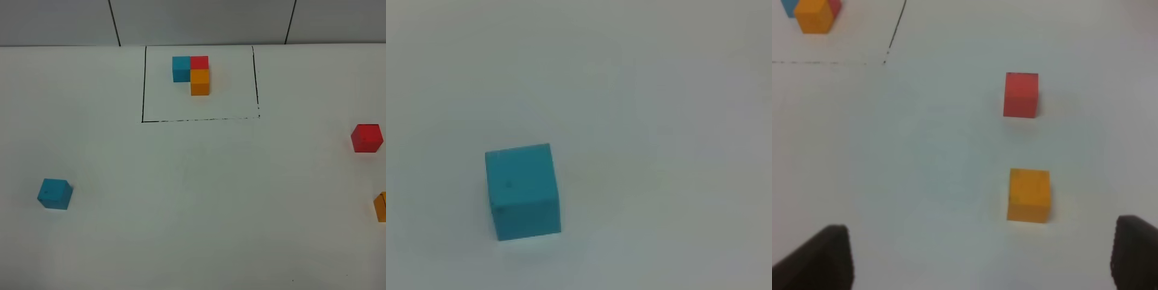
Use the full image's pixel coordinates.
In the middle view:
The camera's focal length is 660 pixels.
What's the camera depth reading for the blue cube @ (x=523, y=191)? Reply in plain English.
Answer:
Looks like 36.7 centimetres.
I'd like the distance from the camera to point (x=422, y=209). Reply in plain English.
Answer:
Roughly 40.1 centimetres from the viewpoint.
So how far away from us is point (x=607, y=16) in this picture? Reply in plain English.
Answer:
Point (x=607, y=16) sits about 50.3 centimetres away.
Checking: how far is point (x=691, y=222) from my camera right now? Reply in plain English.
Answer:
Point (x=691, y=222) sits about 39.4 centimetres away.
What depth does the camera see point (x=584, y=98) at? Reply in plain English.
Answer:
45.4 centimetres or so.
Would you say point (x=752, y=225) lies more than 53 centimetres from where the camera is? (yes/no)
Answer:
No
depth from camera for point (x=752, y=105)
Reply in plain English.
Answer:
Close to 44.9 centimetres.
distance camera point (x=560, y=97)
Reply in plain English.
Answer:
Approximately 45.5 centimetres.
